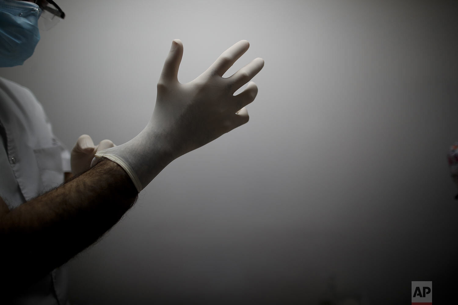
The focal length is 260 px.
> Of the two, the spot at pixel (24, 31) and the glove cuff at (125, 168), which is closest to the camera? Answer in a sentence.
Between the spot at pixel (24, 31) and the glove cuff at (125, 168), the one closer to the camera is the glove cuff at (125, 168).
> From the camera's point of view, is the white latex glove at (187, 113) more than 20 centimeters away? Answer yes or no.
Yes.
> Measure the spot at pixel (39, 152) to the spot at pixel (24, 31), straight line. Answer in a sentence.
As the crow flies, the spot at pixel (39, 152) to the spot at pixel (24, 31) is 21.5 centimeters.
